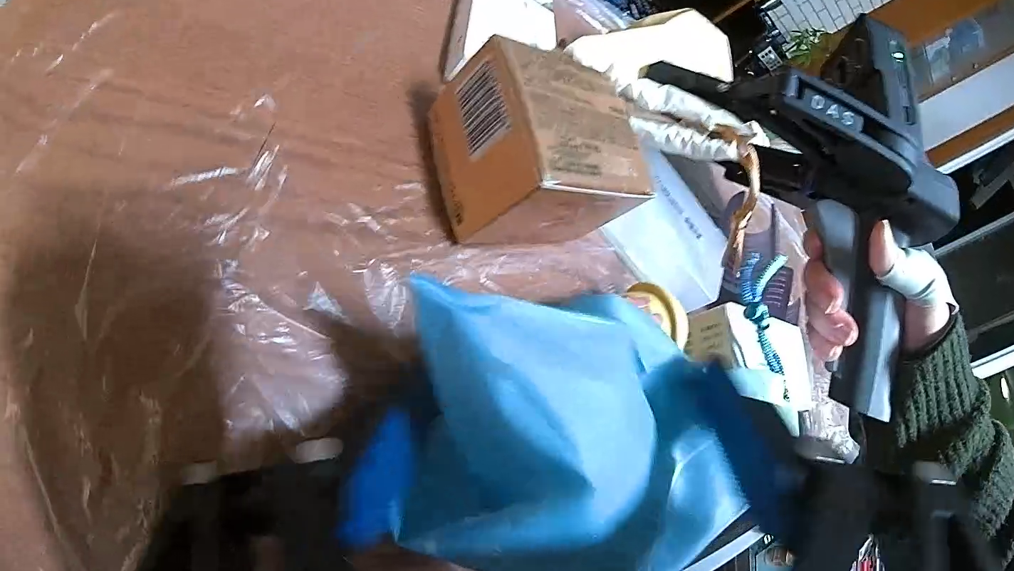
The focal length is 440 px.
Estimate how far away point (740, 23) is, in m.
1.423
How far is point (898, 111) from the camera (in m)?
0.166
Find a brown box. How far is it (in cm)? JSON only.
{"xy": [535, 146], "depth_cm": 12.3}
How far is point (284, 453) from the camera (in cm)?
8.9
